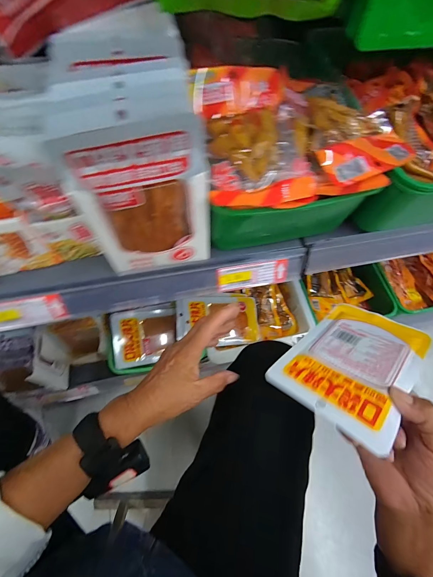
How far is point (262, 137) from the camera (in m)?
0.250
